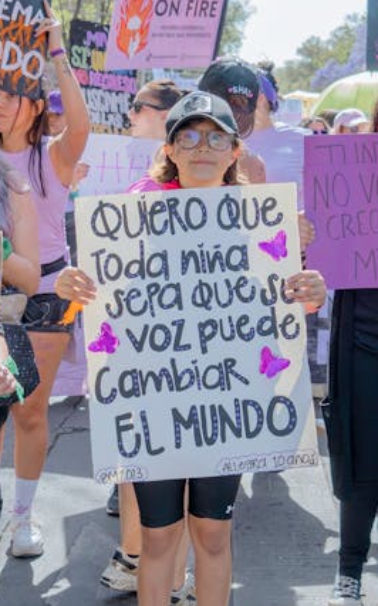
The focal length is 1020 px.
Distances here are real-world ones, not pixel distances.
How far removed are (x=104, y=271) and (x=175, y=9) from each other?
4367 millimetres

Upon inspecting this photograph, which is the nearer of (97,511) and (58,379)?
(97,511)

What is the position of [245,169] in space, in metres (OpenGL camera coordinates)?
(0.22, 0.52, -3.98)

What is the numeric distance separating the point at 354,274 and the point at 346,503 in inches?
34.2

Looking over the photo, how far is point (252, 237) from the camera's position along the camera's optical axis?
120 inches

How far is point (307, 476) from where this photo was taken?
5.41 m

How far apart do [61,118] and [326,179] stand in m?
2.80

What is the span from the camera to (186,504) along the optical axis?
126 inches

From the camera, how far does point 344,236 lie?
3507 millimetres

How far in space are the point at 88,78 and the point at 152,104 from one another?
370 cm

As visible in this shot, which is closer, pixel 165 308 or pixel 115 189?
pixel 165 308

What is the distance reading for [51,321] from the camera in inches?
162

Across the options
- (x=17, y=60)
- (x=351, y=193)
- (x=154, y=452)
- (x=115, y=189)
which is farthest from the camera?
(x=115, y=189)

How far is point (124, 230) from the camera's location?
3004mm

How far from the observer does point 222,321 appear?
303 centimetres

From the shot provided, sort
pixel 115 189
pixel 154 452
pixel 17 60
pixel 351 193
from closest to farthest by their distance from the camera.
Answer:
pixel 154 452, pixel 351 193, pixel 17 60, pixel 115 189

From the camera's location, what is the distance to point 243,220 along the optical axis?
9.94 ft

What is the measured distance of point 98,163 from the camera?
231 inches

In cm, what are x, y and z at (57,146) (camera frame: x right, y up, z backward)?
(-55, 65, -424)

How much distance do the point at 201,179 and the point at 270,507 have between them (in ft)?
7.66

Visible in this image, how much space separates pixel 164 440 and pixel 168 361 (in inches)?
9.1

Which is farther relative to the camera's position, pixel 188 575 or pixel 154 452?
pixel 188 575

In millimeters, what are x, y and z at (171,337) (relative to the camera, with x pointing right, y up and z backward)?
(-52, -100, -3018)
